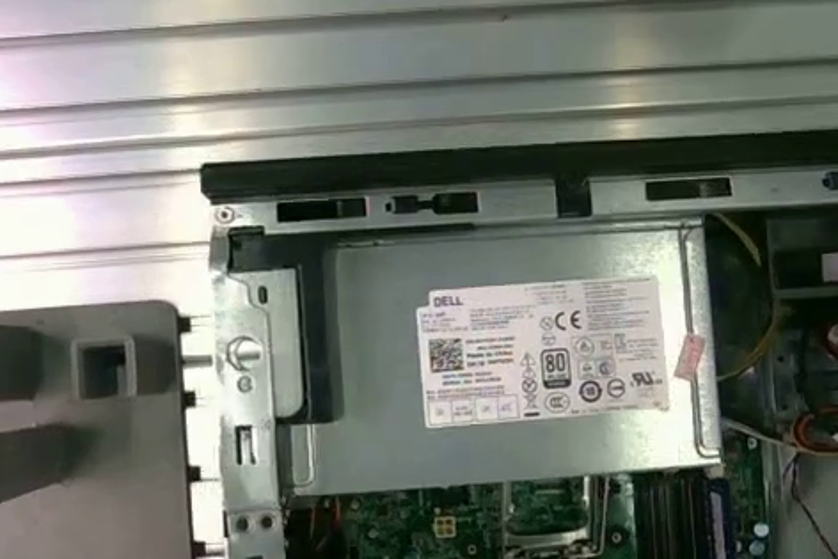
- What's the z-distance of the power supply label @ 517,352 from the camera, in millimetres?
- 221 millimetres
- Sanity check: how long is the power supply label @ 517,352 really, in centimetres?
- 7.7 centimetres
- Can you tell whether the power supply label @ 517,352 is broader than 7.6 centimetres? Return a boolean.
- false
